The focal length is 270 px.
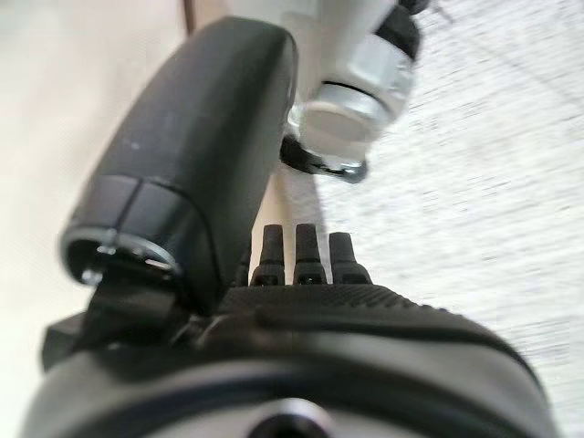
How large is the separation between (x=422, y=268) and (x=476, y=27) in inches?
17.57

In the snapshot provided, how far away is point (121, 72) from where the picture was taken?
363 millimetres

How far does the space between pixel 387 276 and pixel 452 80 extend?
0.38 m

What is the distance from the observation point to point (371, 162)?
545 millimetres

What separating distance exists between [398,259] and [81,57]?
1.940 ft

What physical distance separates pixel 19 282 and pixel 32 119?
0.18 m

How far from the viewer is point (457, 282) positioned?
0.51 m

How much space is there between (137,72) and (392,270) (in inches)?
21.42

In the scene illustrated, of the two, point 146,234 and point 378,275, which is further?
point 378,275

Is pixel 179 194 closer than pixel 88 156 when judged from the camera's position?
Yes

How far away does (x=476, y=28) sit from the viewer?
49.1 cm

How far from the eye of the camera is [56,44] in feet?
1.07

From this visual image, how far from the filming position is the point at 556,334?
18.69 inches

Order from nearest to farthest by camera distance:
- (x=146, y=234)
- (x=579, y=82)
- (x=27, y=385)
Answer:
(x=146, y=234) → (x=27, y=385) → (x=579, y=82)

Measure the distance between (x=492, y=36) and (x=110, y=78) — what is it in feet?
2.06

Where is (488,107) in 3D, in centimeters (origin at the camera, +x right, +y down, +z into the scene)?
(38.8, -19.5, 49.0)

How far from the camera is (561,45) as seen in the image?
45.7cm

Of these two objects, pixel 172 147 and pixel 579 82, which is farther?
pixel 579 82

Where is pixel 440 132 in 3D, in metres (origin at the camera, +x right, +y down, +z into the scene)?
(0.314, -0.156, 0.512)

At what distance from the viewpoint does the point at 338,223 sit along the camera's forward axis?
22.32 inches

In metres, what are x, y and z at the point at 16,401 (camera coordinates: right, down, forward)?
(-0.275, 0.200, 0.294)

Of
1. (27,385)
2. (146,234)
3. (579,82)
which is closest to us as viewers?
(146,234)

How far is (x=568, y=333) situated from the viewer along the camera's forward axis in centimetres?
47.0
